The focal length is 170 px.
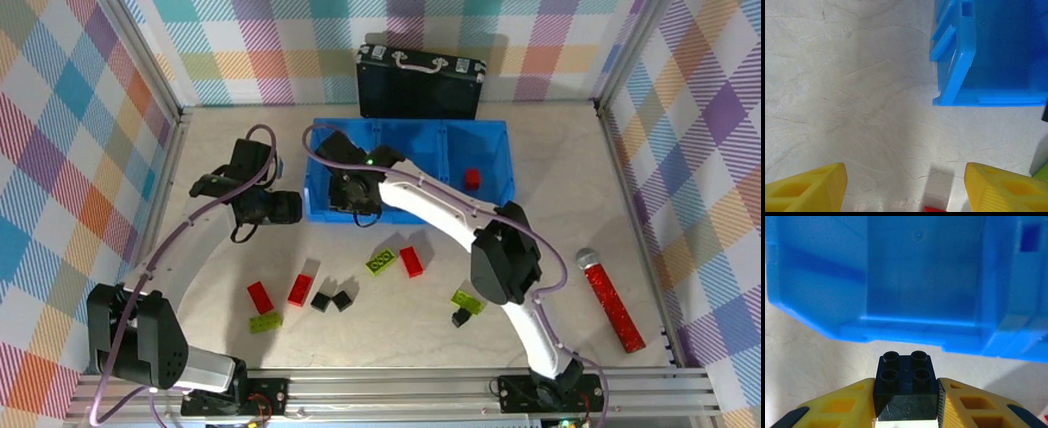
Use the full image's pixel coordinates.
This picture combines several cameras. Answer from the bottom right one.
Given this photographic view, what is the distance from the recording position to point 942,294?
0.189 metres

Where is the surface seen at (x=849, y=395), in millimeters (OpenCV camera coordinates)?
(-23, 30, 71)

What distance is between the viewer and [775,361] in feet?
0.893

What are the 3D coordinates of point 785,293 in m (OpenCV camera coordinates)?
(-0.080, -0.019, 0.115)

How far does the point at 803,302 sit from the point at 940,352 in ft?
0.474

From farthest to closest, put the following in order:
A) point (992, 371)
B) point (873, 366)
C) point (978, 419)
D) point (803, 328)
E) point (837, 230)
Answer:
point (803, 328), point (873, 366), point (992, 371), point (837, 230), point (978, 419)

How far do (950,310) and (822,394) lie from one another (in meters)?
0.216

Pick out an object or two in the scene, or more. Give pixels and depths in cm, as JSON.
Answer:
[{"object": "blue bin", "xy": [920, 277], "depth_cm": 19.4}]

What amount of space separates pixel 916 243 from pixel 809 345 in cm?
20.2

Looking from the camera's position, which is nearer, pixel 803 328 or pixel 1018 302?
pixel 1018 302

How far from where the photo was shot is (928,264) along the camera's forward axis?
0.190 metres

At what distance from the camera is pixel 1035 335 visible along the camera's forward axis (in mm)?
87

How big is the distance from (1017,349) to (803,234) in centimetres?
16.9

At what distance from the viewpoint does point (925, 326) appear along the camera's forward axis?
0.171 m

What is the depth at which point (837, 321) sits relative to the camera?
0.537 feet

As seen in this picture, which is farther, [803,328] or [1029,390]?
[803,328]

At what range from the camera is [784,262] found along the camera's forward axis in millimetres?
114

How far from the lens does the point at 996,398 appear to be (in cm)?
6.8
